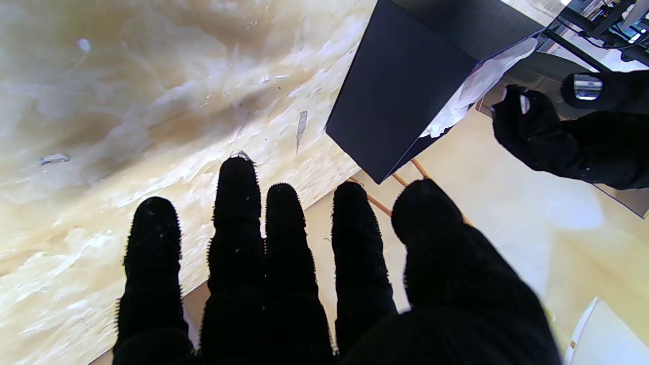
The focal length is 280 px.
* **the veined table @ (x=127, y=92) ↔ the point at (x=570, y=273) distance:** 0.672 meters
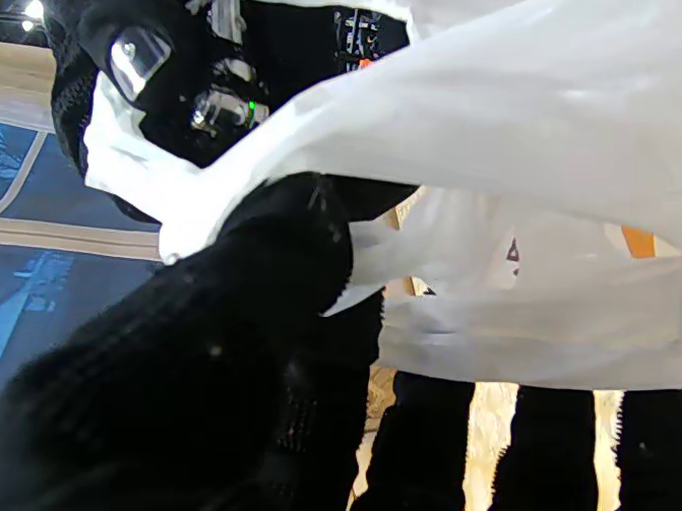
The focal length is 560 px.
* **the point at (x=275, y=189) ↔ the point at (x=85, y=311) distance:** 0.609 meters
